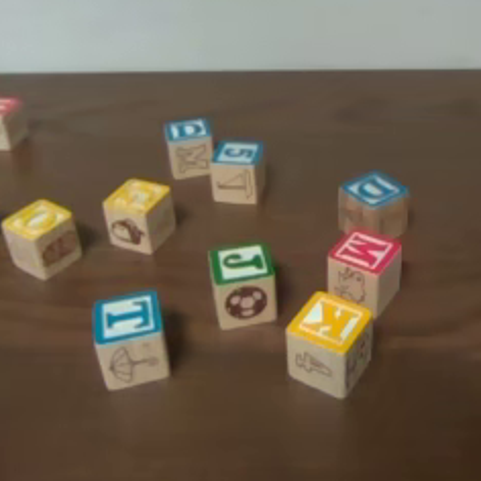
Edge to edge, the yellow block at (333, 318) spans 2.9 cm.
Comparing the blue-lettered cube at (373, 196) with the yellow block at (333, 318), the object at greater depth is the blue-lettered cube.
